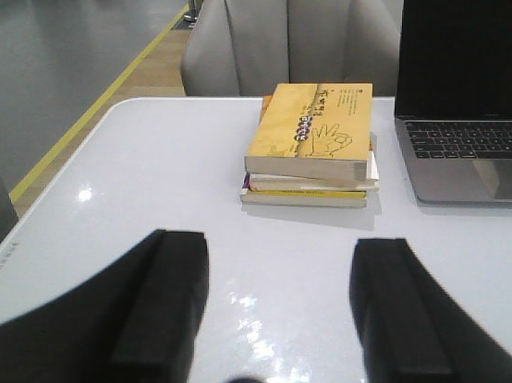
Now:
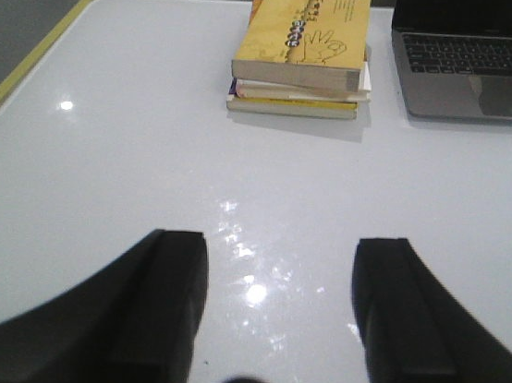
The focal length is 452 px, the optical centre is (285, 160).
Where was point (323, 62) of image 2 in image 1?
[330, 155]
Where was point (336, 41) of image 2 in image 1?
[342, 134]
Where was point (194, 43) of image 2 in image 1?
[209, 140]
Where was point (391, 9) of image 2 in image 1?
[392, 98]
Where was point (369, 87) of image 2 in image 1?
[376, 176]
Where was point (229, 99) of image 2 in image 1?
[243, 192]
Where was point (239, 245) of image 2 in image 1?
[256, 344]
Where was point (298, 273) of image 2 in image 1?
[317, 373]
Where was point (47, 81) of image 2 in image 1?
[71, 183]
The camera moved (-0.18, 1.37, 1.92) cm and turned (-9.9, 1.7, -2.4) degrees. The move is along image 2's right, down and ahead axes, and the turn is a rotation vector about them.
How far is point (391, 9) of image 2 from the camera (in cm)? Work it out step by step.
Same point in image 1: (392, 98)
Lens distortion: small
Without the rotation = (392, 98) rotated by (9.9, -1.7, 2.4) degrees = (386, 21)
Disparity in y = 21 - 9 = 12 px
Pixels from centre = 21 - 160 = -139 px
Depth = (focal length * move down - pixels from centre * move ahead) / disparity = (452 * 1.37 - (-139) * 1.92) / 12 = (619.24 - (-266.88)) / 12 = 886.12 / 12 = 73.8 cm
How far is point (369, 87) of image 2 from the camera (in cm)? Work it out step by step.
Same point in image 1: (376, 176)
Lens distortion: small
Without the rotation = (376, 176) rotated by (9.9, -1.7, 2.4) degrees = (364, 101)
Disparity in y = 101 - 87 = 14 px
Pixels from centre = 101 - 160 = -59 px
Depth = (focal length * move down - pixels from centre * move ahead) / disparity = (452 * 1.37 - (-59) * 1.92) / 14 = (619.24 - (-113.28)) / 14 = 732.52 / 14 = 52.3 cm
